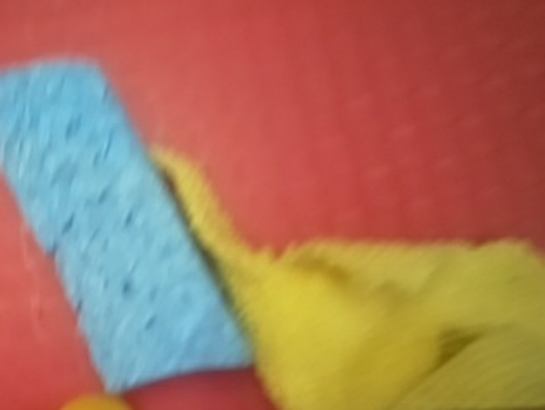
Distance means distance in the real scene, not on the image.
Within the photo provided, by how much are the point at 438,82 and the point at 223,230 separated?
0.065m

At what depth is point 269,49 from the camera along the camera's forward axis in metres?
0.138

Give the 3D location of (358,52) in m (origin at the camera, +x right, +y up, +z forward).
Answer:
(0.020, 0.035, 0.142)

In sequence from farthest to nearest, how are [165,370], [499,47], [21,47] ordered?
[499,47], [21,47], [165,370]

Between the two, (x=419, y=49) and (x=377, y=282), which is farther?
(x=419, y=49)

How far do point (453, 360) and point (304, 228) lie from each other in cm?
4.1

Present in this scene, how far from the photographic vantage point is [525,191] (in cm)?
14.4

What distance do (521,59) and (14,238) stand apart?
12.6 cm

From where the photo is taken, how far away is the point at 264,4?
0.140 m

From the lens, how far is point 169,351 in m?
0.100

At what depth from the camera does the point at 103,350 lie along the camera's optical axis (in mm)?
97

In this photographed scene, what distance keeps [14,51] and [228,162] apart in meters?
0.056

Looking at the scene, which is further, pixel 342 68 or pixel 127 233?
pixel 342 68

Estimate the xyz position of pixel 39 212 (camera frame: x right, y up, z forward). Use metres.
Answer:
(-0.042, -0.001, 0.099)

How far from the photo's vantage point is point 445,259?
4.86 inches

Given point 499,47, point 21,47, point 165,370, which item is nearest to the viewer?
point 165,370

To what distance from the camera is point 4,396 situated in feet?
0.366

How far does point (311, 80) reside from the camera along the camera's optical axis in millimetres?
139

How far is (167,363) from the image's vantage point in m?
0.100

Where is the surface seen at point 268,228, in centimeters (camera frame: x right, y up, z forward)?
(-0.1, -0.5, 13.0)

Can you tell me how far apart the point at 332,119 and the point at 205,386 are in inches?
2.61

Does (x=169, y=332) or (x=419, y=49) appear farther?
(x=419, y=49)
